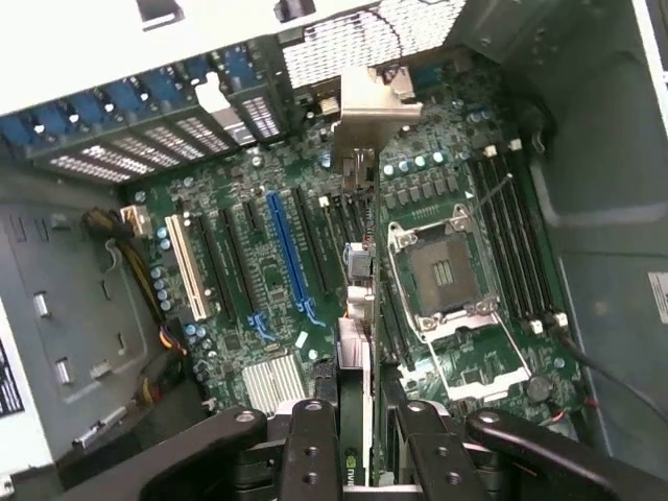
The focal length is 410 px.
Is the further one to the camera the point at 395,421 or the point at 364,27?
the point at 364,27

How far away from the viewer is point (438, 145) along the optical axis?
33.4cm

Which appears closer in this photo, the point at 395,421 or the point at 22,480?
the point at 395,421

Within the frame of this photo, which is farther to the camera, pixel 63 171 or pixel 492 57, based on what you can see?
pixel 492 57

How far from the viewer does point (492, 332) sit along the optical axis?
1.113ft

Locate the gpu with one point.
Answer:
[356, 313]

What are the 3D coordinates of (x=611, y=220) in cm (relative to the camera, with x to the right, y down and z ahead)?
(17.7, -2.2, 25.9)

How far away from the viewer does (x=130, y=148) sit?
261mm

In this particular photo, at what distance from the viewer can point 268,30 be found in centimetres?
18.6

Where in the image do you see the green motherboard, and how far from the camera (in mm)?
[251,189], 336 mm

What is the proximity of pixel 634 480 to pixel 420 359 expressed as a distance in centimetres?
26.7

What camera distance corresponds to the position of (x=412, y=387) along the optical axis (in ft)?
1.110

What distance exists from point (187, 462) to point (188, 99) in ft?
0.658

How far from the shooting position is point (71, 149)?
23.5 cm

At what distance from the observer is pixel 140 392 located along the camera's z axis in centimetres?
27.4

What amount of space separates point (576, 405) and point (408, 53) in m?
0.314

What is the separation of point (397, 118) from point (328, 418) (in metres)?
0.084

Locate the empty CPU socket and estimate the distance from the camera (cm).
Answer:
(443, 273), 33.6 cm

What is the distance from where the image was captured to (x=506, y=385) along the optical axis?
28.9 centimetres

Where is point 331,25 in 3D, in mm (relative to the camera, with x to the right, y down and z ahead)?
(-1, -126, 224)
